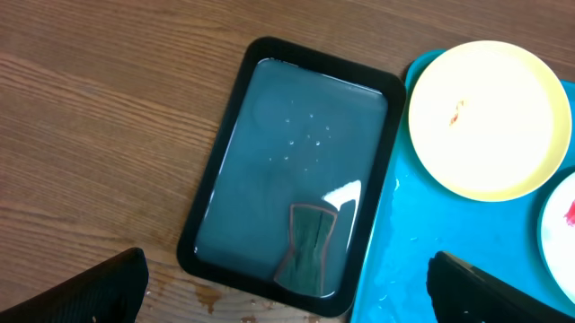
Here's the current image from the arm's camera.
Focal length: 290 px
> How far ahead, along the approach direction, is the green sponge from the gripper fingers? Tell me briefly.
18.4 cm from the fingertips.
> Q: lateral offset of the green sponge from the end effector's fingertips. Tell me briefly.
About 2.5 cm to the right.
